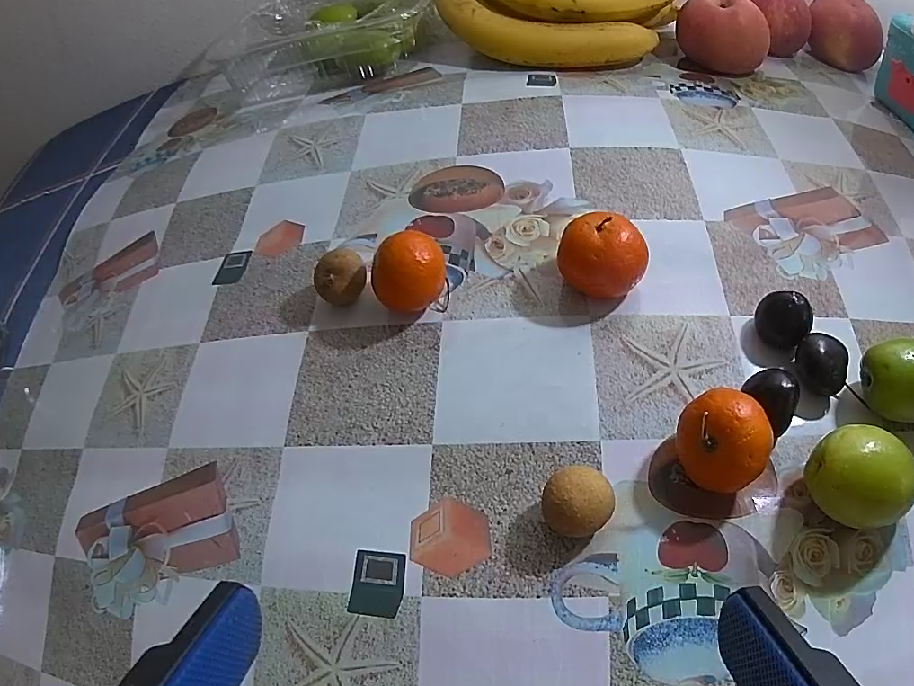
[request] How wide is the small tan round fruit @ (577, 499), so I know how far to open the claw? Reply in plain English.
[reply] A grasp on the small tan round fruit @ (577, 499) requires a jaw opening of about 2.5 cm.
